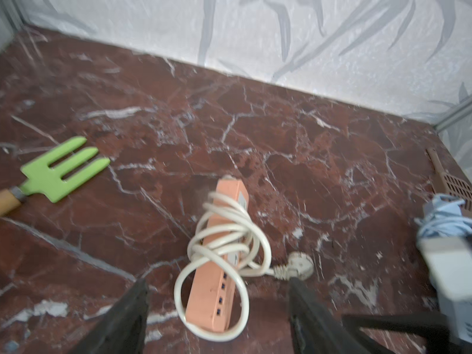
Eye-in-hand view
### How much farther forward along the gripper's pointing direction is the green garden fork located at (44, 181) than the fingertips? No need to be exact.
About 17 centimetres along the axis.

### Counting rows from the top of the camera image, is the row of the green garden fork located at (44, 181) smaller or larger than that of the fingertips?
The row number is smaller for the green garden fork located at (44, 181).

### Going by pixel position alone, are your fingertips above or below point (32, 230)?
The fingertips appear below point (32, 230) in the picture.

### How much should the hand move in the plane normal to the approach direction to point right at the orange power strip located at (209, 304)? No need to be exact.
Aligning the claw with the orange power strip located at (209, 304) in gripper coordinates takes 1 centimetre left and 11 centimetres down.

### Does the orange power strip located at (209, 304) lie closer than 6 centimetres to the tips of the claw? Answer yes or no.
No.

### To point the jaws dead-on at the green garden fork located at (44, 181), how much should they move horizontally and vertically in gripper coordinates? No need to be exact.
The alignment correction needed for the green garden fork located at (44, 181) in the gripper's own frame is 23 centimetres left and 4 centimetres down.

